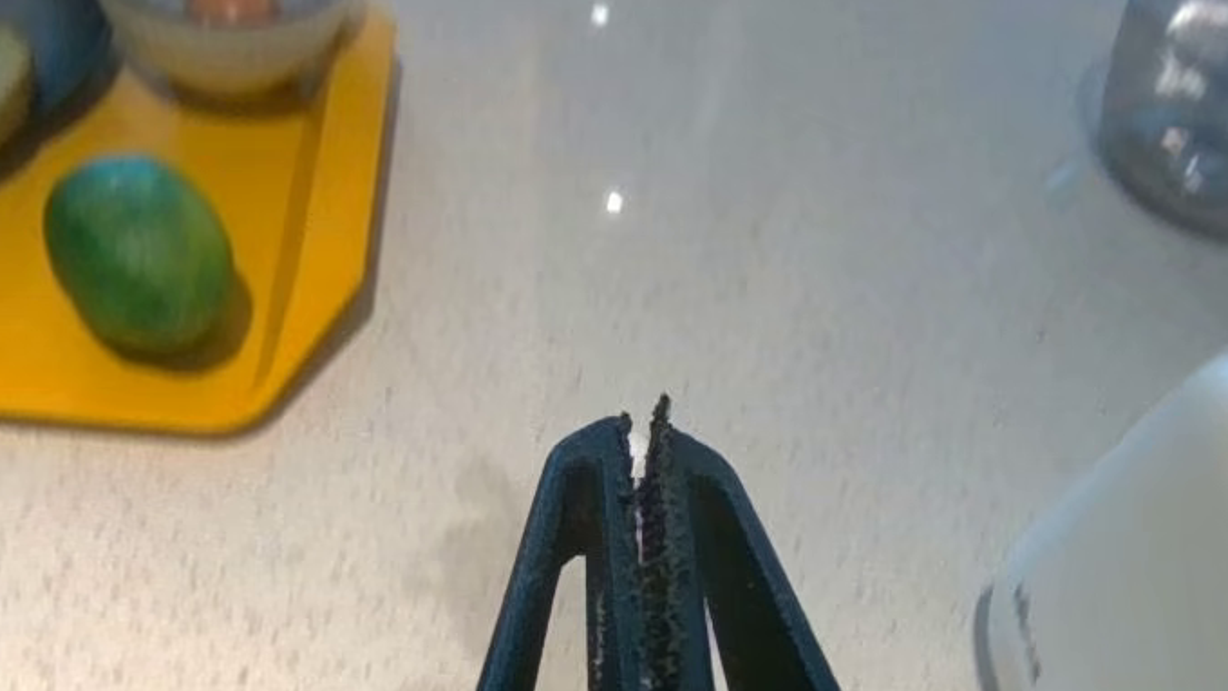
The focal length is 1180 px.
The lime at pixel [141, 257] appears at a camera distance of 403 millimetres.
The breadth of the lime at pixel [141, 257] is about 58 millimetres.
